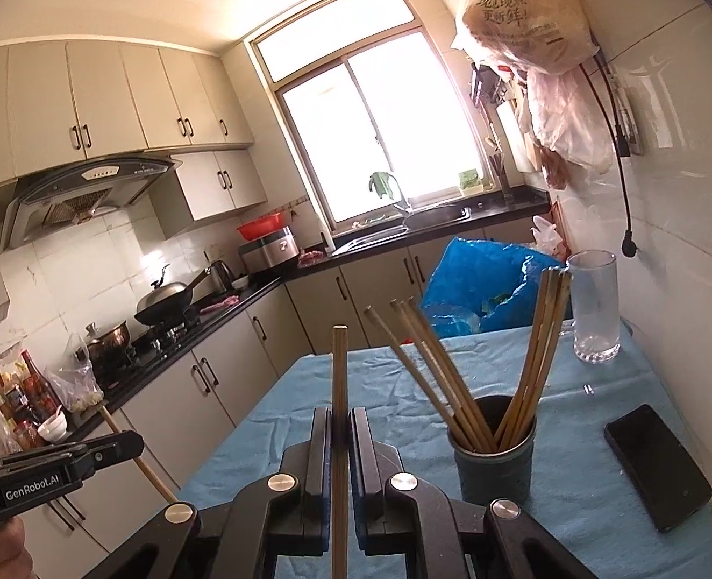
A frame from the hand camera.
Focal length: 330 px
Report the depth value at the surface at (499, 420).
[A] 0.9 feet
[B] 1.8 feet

A

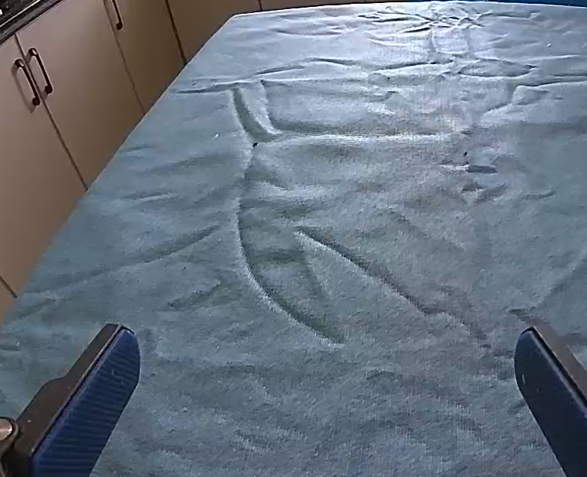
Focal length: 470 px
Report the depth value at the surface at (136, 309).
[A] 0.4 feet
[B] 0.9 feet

B

